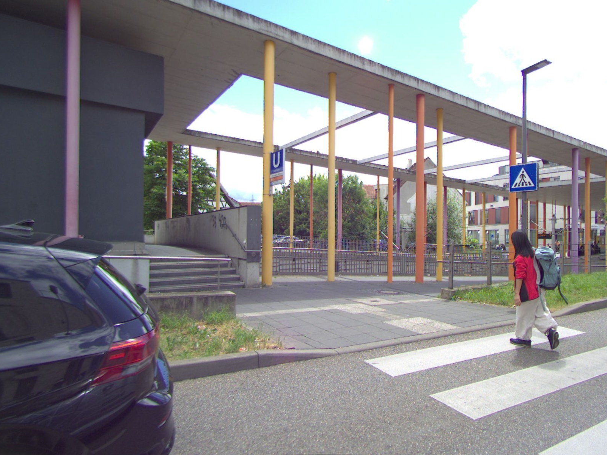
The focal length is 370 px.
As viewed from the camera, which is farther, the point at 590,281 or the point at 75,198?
the point at 590,281

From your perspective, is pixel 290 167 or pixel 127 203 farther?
pixel 290 167

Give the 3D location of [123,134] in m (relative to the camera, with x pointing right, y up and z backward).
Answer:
(-4.25, 2.11, -9.16)

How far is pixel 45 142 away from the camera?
8.44 meters

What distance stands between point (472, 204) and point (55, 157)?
3044 inches

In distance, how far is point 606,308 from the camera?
7.16 metres

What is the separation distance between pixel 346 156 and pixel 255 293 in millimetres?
17766

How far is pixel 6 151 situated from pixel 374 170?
2308 cm

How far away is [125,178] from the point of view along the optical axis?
362 inches

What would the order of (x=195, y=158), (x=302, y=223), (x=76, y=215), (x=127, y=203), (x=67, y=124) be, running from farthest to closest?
(x=302, y=223), (x=195, y=158), (x=127, y=203), (x=76, y=215), (x=67, y=124)

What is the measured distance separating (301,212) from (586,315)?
37.9 m

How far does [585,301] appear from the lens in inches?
288

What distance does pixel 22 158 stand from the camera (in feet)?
27.0

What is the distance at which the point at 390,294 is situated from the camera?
8.81m

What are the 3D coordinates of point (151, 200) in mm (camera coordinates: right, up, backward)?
(-11405, 1974, -28874)

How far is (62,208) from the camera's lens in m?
8.47

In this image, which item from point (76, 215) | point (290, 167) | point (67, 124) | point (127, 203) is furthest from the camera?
point (290, 167)

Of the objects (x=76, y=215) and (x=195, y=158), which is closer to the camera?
(x=76, y=215)

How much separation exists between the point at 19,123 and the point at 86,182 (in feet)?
5.33

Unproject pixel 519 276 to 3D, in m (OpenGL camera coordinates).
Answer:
(2.86, -0.63, -4.76)

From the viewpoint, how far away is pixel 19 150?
26.9 ft

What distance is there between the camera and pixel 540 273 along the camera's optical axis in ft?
15.5

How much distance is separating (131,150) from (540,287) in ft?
29.3
